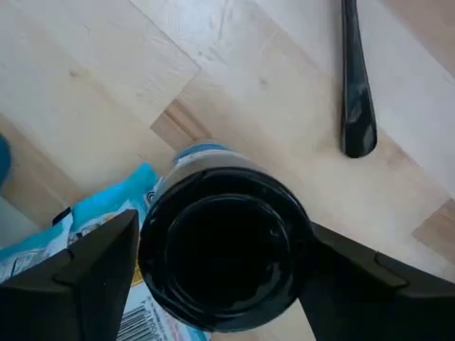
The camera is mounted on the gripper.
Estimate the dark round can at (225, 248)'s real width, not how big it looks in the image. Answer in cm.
4.5cm

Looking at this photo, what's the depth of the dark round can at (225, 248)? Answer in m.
0.077m

